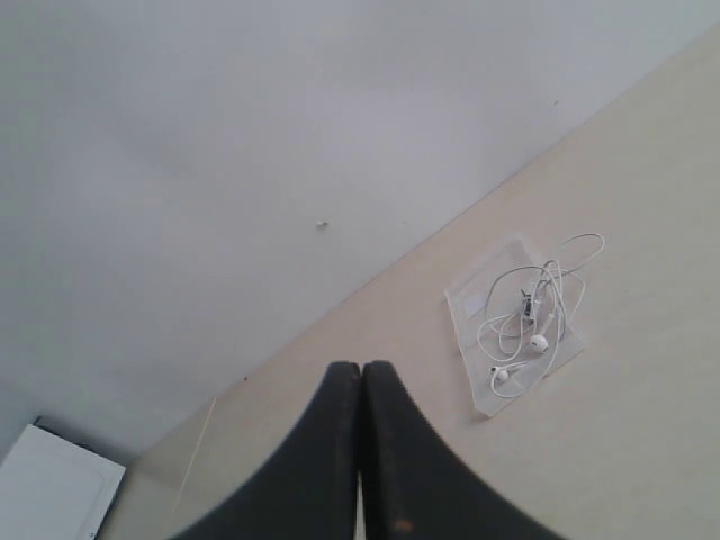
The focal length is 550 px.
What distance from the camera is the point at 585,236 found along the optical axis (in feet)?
1.765

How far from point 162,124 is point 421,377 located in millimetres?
441

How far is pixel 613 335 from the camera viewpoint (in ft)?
1.465

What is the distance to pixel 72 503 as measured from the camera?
1.195 metres

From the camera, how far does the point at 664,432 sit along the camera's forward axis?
0.370 metres

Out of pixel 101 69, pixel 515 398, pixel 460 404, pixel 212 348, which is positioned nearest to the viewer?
pixel 515 398

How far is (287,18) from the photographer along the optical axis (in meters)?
0.589

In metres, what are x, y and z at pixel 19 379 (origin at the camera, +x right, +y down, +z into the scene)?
(-0.700, 0.269, 1.159)

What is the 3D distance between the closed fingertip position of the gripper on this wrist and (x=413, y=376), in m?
0.523

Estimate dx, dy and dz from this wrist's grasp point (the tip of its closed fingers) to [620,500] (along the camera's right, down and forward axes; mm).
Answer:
(170, 130, 247)

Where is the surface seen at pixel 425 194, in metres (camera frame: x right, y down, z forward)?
(0.089, -0.073, 0.728)

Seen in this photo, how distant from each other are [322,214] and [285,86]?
7.57 inches

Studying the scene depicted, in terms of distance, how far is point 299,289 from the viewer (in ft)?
2.907

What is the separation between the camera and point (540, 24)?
22.31 inches

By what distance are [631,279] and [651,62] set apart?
26.6 centimetres

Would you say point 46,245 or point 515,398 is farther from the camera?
point 46,245

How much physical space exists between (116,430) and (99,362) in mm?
258

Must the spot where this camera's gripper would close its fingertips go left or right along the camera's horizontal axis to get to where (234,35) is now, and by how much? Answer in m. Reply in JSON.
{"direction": "left", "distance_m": 0.136}

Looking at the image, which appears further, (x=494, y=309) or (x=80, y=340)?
(x=80, y=340)

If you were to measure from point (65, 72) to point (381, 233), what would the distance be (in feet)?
1.447

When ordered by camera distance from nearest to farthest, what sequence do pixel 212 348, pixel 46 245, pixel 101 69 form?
1. pixel 101 69
2. pixel 46 245
3. pixel 212 348

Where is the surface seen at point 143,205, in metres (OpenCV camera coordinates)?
(-0.306, -0.063, 0.794)

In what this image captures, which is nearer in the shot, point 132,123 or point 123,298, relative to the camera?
point 132,123

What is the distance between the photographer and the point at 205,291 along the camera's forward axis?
91.3 cm

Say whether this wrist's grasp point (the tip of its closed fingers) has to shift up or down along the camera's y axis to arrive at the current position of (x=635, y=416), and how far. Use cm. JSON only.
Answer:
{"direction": "down", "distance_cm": 8.4}

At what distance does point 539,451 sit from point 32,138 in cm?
71.6

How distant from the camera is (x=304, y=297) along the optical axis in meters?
0.898
